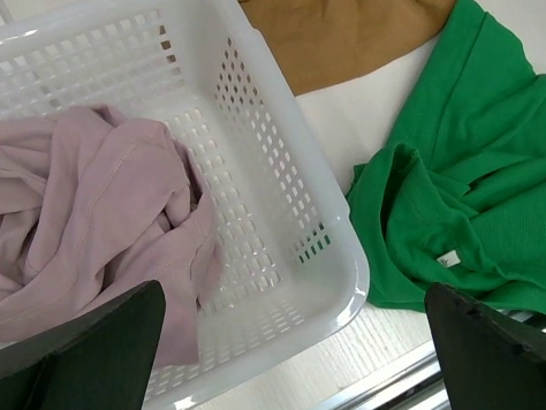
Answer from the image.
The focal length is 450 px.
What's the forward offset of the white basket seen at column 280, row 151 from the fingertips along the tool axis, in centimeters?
16.2 centimeters
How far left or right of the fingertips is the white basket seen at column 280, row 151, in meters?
Left by 0.016 meters
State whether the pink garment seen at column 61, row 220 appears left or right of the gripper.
Left
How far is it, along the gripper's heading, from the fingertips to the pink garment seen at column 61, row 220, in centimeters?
12.3 centimeters
